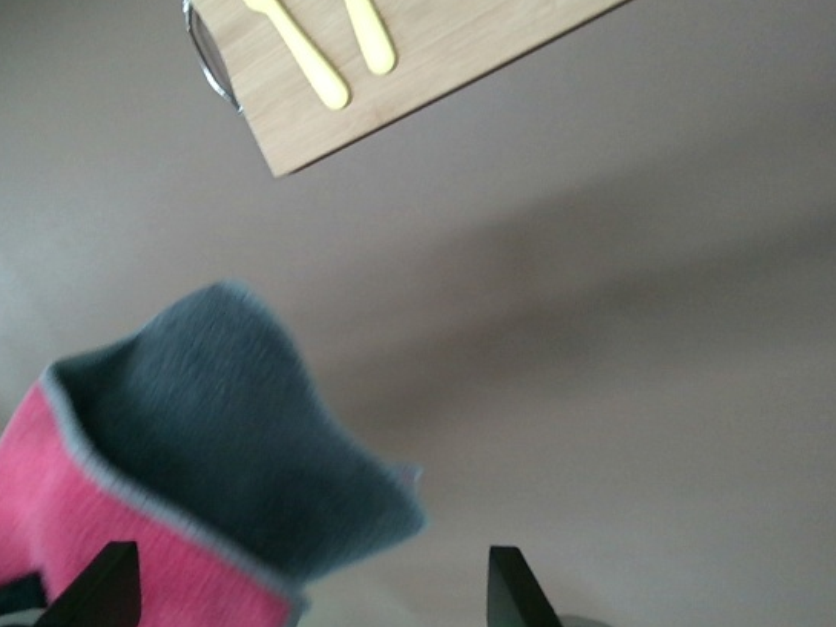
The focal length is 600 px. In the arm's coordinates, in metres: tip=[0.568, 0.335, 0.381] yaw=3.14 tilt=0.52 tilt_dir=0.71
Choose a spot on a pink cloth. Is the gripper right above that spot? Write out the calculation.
Pink cloth: pixel (220, 618)
Spot straight below the gripper: (527, 226)
Offset right in the image ≈ -0.034 m
Offset up in the image ≈ -0.034 m
Image right, in the arm's axes = (cos(yaw), sin(yaw)) = (cos(3.14), sin(3.14)) = (-1.000, 0.002)
Image up, in the arm's axes = (-sin(yaw), cos(yaw)) = (-0.002, -1.000)
Move = offset right × image right + offset up × image up = -0.034 × (-1.000, 0.002) + (-0.034) × (-0.002, -1.000) = (0.034, 0.034) m
Goal = tip + move = (0.568, 0.335) + (0.034, 0.034) = (0.602, 0.369) m
Length of the move = √(0.034² + 0.034²) = 0.048 m
Lined up (within 0.02 m)? 0.048 ≥ 0.02, so no
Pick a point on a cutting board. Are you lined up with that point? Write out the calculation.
Cutting board: pixel (457, 25)
Spot straight below the gripper: (527, 226)
Offset right in the image ≈ -0.061 m
Offset up in the image ≈ 0.147 m
Image right, in the arm's axes = (cos(yaw), sin(yaw)) = (cos(3.14), sin(3.14)) = (-1.000, 0.002)
Image up, in the arm's axes = (-sin(yaw), cos(yaw)) = (-0.002, -1.000)
Move = offset right × image right + offset up × image up = -0.061 × (-1.000, 0.002) + 0.147 × (-0.002, -1.000) = (0.061, -0.147) m
Goal = tip + move = (0.568, 0.335) + (0.061, -0.147) = (0.629, 0.188) m
Length of the move = √(0.061² + (-0.147)²) = 0.159 m
Lined up (within 0.02 m)? 0.159 ≥ 0.02, so no
